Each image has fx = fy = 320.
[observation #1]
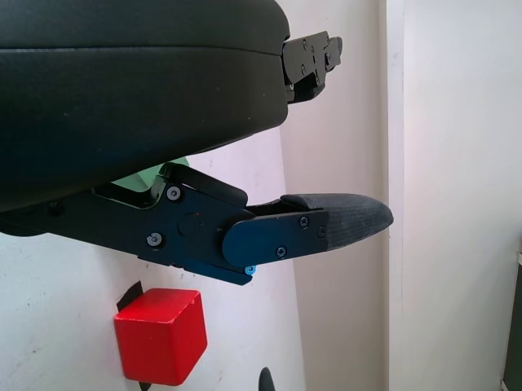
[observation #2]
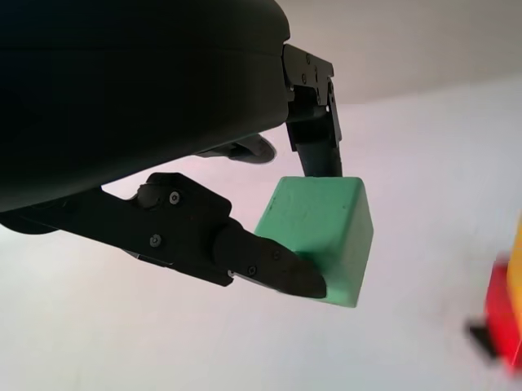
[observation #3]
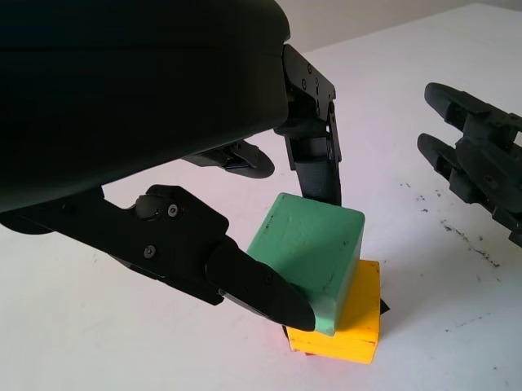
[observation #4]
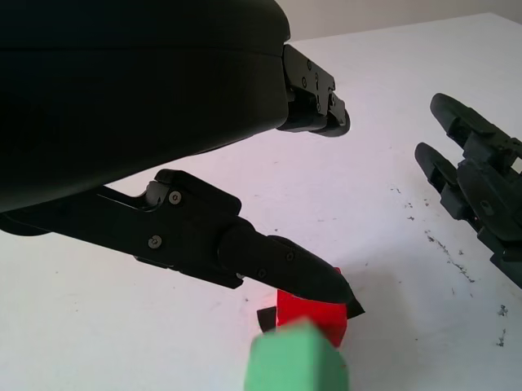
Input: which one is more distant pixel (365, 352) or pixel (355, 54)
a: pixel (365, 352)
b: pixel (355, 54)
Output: b
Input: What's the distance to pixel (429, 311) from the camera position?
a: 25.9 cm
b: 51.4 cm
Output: a
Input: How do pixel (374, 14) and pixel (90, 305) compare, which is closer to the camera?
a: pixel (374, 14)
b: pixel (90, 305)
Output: b
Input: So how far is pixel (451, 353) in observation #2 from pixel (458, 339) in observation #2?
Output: 1.2 cm
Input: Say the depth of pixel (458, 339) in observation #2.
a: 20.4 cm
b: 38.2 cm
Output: a
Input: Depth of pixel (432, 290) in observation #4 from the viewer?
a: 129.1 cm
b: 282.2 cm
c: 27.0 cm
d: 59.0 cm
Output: c
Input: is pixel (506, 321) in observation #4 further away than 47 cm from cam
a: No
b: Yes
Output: a
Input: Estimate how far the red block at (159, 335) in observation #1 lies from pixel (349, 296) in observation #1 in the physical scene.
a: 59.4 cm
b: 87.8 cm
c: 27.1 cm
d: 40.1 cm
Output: a
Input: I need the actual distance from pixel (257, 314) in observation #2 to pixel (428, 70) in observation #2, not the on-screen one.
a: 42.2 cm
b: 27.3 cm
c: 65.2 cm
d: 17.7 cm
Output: a
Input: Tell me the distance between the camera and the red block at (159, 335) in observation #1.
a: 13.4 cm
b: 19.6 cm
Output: b
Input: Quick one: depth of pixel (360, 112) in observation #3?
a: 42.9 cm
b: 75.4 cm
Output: a
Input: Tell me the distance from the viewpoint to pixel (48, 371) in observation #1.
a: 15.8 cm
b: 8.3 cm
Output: a
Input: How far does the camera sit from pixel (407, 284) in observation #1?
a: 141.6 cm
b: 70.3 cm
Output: b
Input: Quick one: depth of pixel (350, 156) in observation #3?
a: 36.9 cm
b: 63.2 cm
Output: a
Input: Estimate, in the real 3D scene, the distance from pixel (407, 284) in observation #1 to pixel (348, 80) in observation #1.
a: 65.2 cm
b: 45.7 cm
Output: b
